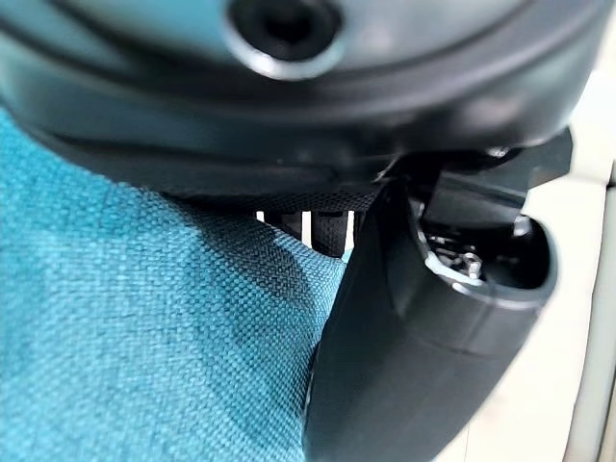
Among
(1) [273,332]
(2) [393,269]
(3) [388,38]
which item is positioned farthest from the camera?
(1) [273,332]

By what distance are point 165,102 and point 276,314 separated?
0.200 feet

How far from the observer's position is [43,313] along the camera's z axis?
101mm

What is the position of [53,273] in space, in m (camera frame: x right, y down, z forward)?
(-0.096, 0.011, 0.104)

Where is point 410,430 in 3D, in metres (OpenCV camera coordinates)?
(0.023, 0.049, 0.077)

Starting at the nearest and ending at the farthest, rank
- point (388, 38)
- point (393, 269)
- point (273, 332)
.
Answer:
point (388, 38) → point (393, 269) → point (273, 332)

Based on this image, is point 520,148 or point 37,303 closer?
point 520,148

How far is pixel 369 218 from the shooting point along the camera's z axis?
0.251 feet

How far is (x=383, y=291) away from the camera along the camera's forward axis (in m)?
0.07

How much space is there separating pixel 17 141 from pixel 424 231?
0.11 m

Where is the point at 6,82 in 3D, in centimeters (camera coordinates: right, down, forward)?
(-5.1, -2.6, 4.6)

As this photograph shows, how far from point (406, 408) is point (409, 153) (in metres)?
0.06

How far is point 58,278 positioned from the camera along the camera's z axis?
0.10 m

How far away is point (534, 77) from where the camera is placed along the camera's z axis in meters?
0.05

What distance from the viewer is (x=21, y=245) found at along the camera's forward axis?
0.337 ft

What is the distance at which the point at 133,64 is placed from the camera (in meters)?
0.04

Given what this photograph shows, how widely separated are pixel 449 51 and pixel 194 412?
0.10m

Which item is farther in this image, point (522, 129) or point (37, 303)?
point (37, 303)

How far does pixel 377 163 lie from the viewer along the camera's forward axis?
6.3 cm

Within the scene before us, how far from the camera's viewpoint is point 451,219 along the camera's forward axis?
69mm

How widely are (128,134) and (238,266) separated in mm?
42

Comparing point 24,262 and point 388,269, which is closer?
point 388,269
